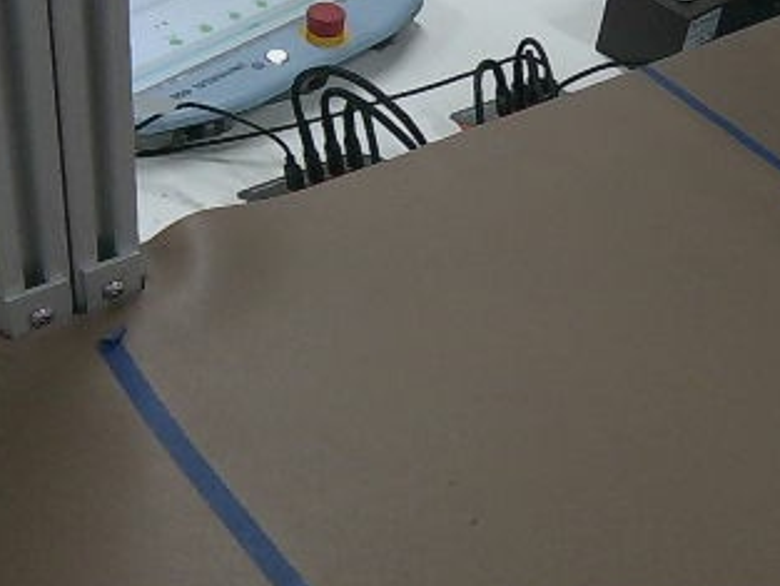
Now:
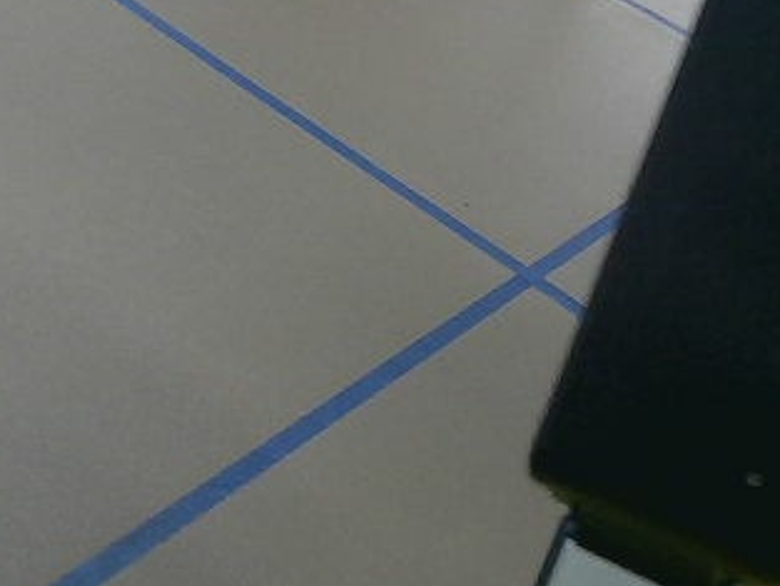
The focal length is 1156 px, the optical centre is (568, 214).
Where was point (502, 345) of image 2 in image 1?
out of view
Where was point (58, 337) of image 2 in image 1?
out of view
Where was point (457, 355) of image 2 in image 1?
out of view
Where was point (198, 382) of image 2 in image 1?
out of view
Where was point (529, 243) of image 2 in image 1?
out of view
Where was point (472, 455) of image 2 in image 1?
out of view
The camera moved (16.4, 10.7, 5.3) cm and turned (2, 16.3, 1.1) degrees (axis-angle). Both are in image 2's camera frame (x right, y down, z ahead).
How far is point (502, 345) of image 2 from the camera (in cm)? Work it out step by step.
Match in image 1: out of view, so can't triangulate
Depth ≈ 53.7 cm
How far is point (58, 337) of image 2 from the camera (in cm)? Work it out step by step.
Match in image 1: out of view, so can't triangulate
Depth ≈ 44.9 cm
